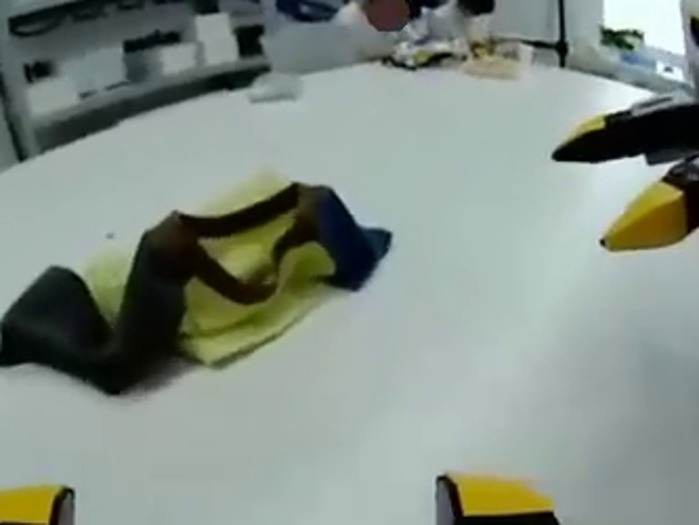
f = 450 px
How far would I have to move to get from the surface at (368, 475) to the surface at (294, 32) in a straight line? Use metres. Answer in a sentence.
The real-world distance between the surface at (368, 475) and the surface at (294, 32) is approximately 1.484 m.
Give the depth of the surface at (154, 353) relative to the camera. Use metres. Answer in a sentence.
The camera sees the surface at (154, 353) at a depth of 0.263 m.
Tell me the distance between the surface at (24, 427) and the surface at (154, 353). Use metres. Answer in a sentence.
Going straight from the surface at (24, 427) to the surface at (154, 353) covers 0.107 m.
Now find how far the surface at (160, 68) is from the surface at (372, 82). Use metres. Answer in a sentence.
The vector from the surface at (372, 82) to the surface at (160, 68) has a length of 1.503 m.
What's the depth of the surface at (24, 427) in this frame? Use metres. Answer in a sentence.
Seen from the camera, the surface at (24, 427) lies at a depth of 0.220 m.
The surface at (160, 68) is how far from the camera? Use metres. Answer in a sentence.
Measured from the camera, the surface at (160, 68) is 2.076 m away.
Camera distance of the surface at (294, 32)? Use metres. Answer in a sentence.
From where the picture was taken, the surface at (294, 32) is about 1.382 m away.
